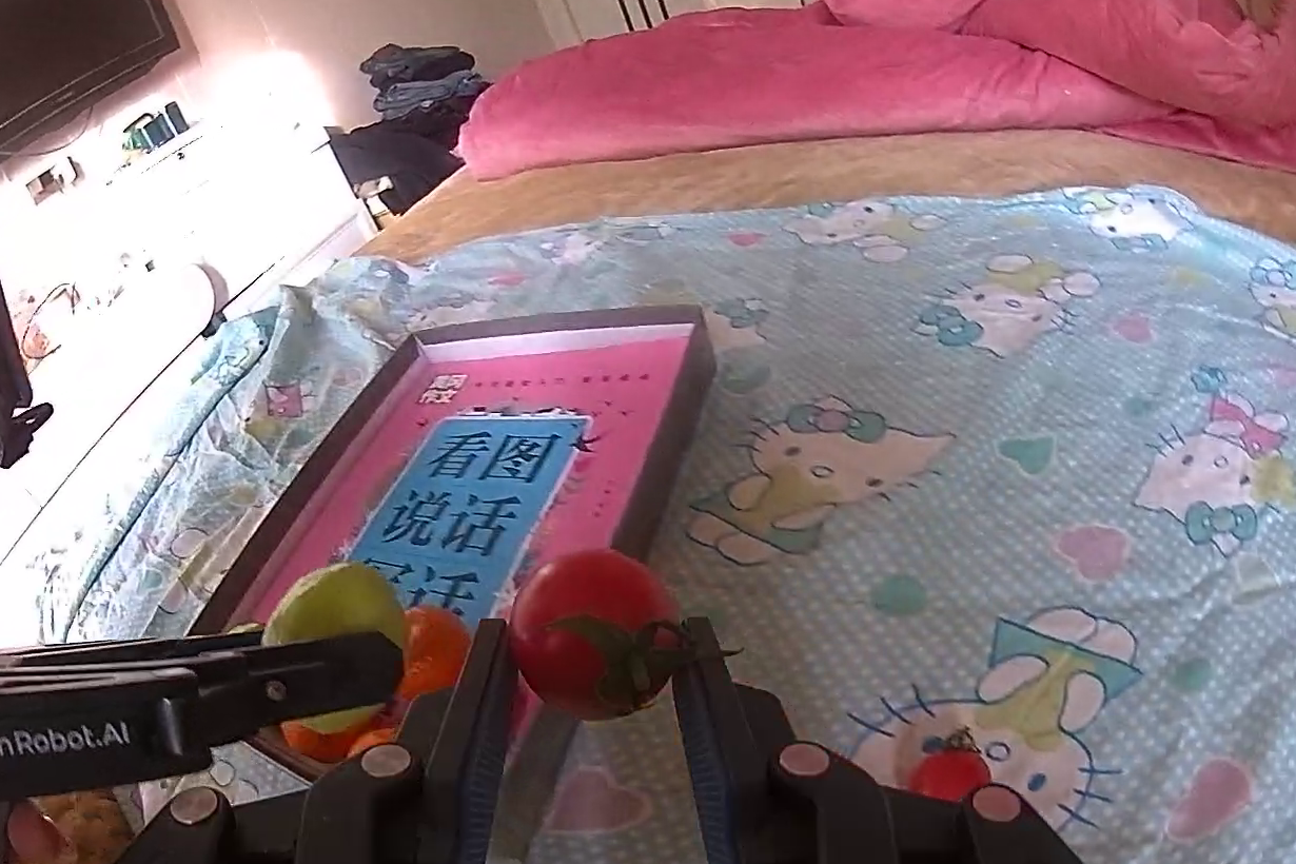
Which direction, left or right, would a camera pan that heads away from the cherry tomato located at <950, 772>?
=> left
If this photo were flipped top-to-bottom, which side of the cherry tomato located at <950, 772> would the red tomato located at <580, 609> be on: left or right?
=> left
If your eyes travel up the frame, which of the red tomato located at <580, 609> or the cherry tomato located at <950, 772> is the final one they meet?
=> the red tomato
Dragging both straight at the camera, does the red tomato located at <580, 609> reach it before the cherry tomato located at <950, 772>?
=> yes
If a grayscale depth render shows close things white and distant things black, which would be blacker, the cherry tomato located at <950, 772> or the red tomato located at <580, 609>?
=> the cherry tomato
